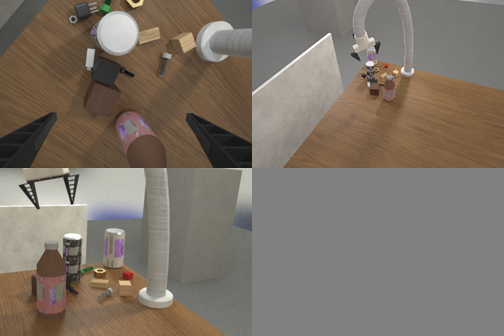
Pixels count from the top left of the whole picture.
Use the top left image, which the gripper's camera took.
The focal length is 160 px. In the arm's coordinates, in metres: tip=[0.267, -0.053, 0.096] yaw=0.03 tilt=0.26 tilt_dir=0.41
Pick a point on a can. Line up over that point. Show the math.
Can: at (115, 33)
Going straight down, the gripper lands at: (96, 69)
Offset right in the image ≈ 0.015 m
Offset up in the image ≈ 0.063 m
Image right, in the arm's axes = (cos(yaw), sin(yaw)) = (cos(0.03), sin(0.03)) = (1.000, 0.030)
Image up, in the arm's axes = (-sin(yaw), cos(yaw)) = (-0.030, 1.000)
Move = offset right · image right + offset up · image up = 0.015 · (1.000, 0.030) + 0.063 · (-0.030, 1.000) = (0.013, 0.063) m
New position = tip + move = (0.267, -0.053) + (0.013, 0.063) = (0.280, 0.010) m
Length of the move = √(0.013² + 0.063²) = 0.064 m
Lined up before the move (within 0.02 m)? 0.064 ≥ 0.02, so no
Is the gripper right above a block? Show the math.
Block: at (101, 98)
Going straight down, the gripper lands at: (96, 69)
Offset right in the image ≈ 0.006 m
Offset up in the image ≈ -0.051 m
Image right, in the arm's axes = (cos(yaw), sin(yaw)) = (cos(0.03), sin(0.03)) = (1.000, 0.030)
Image up, in the arm's axes = (-sin(yaw), cos(yaw)) = (-0.030, 1.000)
Move = offset right · image right + offset up · image up = 0.006 · (1.000, 0.030) + (-0.051) · (-0.030, 1.000) = (0.008, -0.051) m
New position = tip + move = (0.267, -0.053) + (0.008, -0.051) = (0.275, -0.104) m
Length of the move = √(0.008² + (-0.051)²) = 0.052 m
Lined up (within 0.02 m)? 0.052 ≥ 0.02, so no
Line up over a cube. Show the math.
Cube: at (105, 70)
Going straight down, the gripper lands at: (96, 69)
Offset right in the image ≈ 0.016 m
Offset up in the image ≈ -0.002 m
Image right, in the arm's axes = (cos(yaw), sin(yaw)) = (cos(0.03), sin(0.03)) = (1.000, 0.030)
Image up, in the arm's axes = (-sin(yaw), cos(yaw)) = (-0.030, 1.000)
Move = offset right · image right + offset up · image up = 0.016 · (1.000, 0.030) + (-0.002) · (-0.030, 1.000) = (0.016, -0.002) m
New position = tip + move = (0.267, -0.053) + (0.016, -0.002) = (0.283, -0.055) m
Length of the move = √(0.016² + (-0.002)²) = 0.016 m
Lined up before the move (within 0.02 m)? 0.016 < 0.02, so yes
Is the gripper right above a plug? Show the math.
Plug: at (90, 58)
Going straight down, the gripper lands at: (96, 69)
Offset right in the image ≈ -0.010 m
Offset up in the image ≈ 0.015 m
Image right, in the arm's axes = (cos(yaw), sin(yaw)) = (cos(0.03), sin(0.03)) = (1.000, 0.030)
Image up, in the arm's axes = (-sin(yaw), cos(yaw)) = (-0.030, 1.000)
Move = offset right · image right + offset up · image up = -0.010 · (1.000, 0.030) + 0.015 · (-0.030, 1.000) = (-0.010, 0.015) m
New position = tip + move = (0.267, -0.053) + (-0.010, 0.015) = (0.257, -0.038) m
Length of the move = √((-0.010)² + 0.015²) = 0.018 m
Lined up (within 0.02 m)? 0.018 < 0.02, so yes
